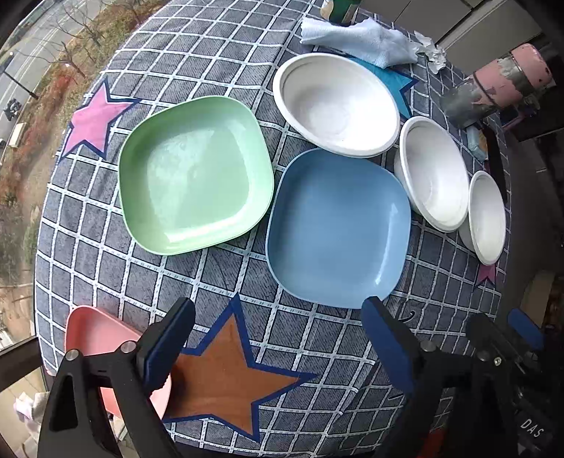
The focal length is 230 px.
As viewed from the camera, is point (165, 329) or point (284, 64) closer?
point (165, 329)

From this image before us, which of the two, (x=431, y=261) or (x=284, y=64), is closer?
(x=284, y=64)

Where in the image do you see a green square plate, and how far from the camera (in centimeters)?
(195,176), 20.4 centimeters

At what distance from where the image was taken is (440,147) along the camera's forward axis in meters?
0.217

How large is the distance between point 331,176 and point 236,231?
0.108 m

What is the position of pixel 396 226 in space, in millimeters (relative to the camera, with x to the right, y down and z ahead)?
(122, -3, 218)

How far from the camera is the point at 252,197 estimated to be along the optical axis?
20.8 cm

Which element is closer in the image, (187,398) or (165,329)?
(165,329)

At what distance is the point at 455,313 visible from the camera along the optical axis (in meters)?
0.244

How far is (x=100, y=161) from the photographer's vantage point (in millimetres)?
185

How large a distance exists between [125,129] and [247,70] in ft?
0.512

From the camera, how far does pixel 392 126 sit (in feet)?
0.630

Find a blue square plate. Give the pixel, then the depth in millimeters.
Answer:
(337,227), 222 millimeters

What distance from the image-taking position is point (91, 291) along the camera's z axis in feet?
0.583

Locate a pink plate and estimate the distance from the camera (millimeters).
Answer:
(96, 340), 172 millimeters

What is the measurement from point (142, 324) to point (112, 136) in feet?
0.697

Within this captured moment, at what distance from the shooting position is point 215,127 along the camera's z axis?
0.208m

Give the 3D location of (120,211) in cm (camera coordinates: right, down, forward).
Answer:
(-16.7, -2.0, 19.0)

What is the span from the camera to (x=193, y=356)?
0.633 ft

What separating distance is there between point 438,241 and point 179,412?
390 millimetres
